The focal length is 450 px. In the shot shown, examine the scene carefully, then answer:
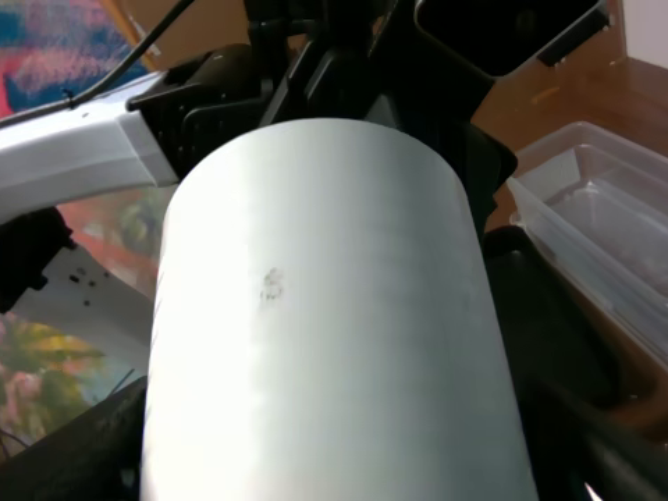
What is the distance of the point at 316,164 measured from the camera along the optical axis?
9.3 centimetres

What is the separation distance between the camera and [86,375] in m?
1.148

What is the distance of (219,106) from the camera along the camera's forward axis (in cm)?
23.3

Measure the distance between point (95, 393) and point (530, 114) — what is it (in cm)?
123.0

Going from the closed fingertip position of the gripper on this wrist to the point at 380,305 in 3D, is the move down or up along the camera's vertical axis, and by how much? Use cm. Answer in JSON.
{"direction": "up", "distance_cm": 2.5}

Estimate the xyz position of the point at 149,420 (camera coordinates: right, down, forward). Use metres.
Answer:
(-0.033, 0.030, 0.080)

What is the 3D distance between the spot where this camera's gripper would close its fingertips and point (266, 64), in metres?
0.194

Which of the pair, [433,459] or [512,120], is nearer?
[433,459]

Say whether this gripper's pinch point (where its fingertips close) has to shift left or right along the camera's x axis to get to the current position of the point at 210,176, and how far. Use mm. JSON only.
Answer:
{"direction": "left", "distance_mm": 27}

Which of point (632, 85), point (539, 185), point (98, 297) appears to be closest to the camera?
point (98, 297)

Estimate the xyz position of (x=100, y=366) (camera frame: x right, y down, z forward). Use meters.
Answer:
(-0.593, 0.296, 1.141)

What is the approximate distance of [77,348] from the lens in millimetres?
1104

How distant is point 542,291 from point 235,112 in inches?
18.27

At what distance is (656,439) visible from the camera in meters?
0.391

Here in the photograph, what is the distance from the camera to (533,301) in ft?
1.816

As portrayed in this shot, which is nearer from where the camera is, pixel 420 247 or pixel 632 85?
pixel 420 247

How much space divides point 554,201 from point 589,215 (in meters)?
0.056

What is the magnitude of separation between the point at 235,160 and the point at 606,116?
84.3 cm

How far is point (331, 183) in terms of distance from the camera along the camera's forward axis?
3.58 inches

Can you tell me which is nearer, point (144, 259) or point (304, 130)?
point (304, 130)

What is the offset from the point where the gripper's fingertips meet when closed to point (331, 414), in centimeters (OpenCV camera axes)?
(0.0, -0.9, -2.5)

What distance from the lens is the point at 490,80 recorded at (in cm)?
15.8

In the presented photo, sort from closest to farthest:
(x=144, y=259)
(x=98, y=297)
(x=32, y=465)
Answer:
(x=32, y=465) < (x=98, y=297) < (x=144, y=259)

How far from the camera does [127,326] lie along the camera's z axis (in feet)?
1.294

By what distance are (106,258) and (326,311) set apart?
3.261 ft

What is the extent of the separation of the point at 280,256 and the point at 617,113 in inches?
33.71

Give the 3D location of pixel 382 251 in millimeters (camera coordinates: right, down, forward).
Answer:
(9, 0, 85)
